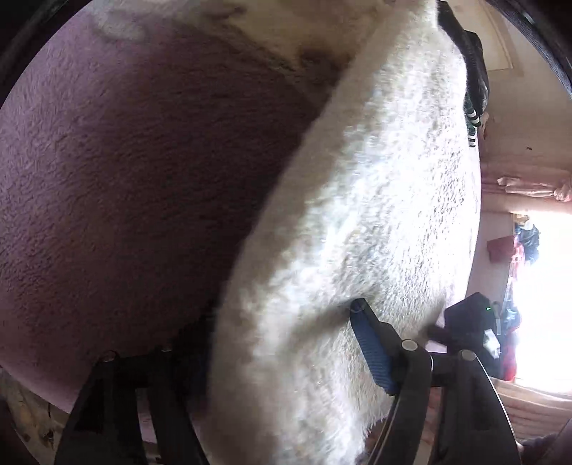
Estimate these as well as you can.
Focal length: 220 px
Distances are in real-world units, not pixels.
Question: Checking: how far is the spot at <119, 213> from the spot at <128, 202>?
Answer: 0.9 cm.

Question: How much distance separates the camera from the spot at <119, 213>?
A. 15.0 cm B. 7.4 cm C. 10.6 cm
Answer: C

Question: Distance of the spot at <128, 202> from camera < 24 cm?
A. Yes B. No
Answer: A

